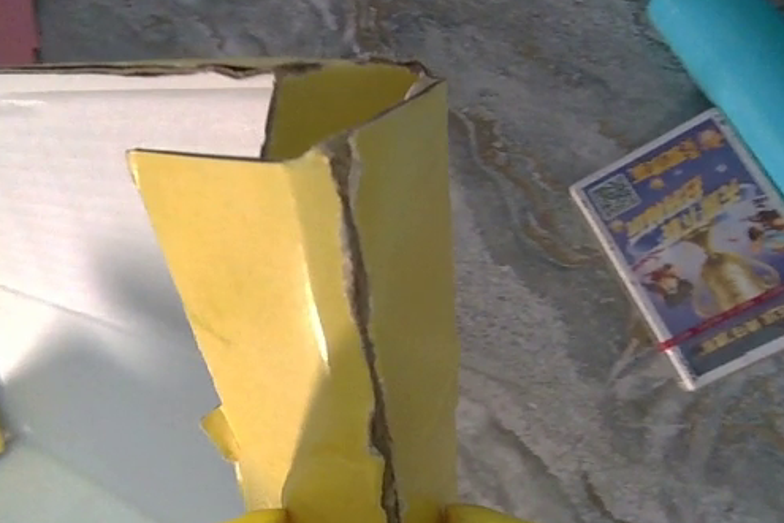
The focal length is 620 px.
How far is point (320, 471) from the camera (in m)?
0.08
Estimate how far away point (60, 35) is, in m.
0.36
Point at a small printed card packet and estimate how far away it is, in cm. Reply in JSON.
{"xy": [716, 248], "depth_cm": 22.2}
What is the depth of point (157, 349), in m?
0.16
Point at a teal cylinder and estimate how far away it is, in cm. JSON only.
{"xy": [756, 65], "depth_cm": 21.4}
